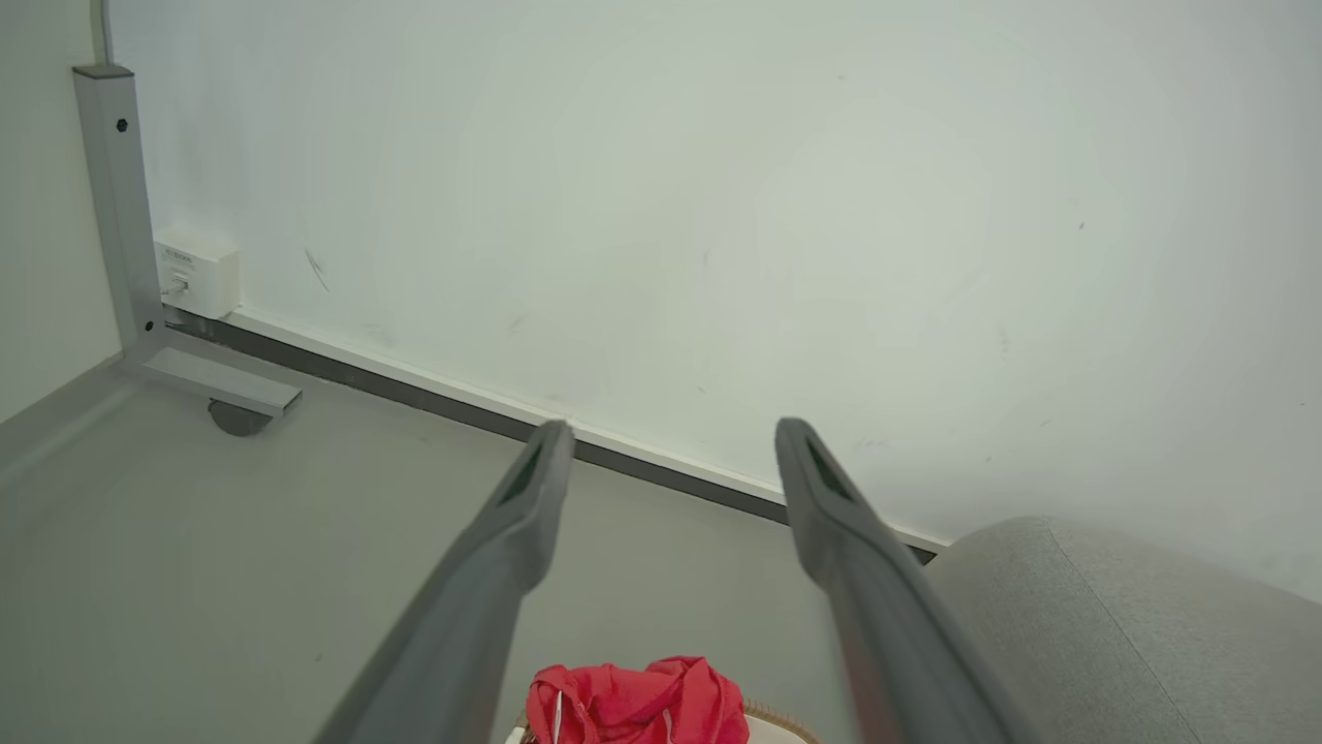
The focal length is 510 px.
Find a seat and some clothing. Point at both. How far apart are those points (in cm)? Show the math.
Seat: at (1115, 620), depth ≈ 45.0 cm
Clothing: at (635, 703), depth ≈ 41.1 cm
Offset in the image plane ≈ 44.7 cm
Depth offset = 45.0 - 41.1 = 3.9 cm
Total distance = sqrt(offset in the image plane^2 + depth offset^2) = sqrt(44.7^2 + 3.9^2) = 44.9 cm
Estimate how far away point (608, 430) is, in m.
0.788
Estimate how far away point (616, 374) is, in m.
0.732
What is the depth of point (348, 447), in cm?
66.8
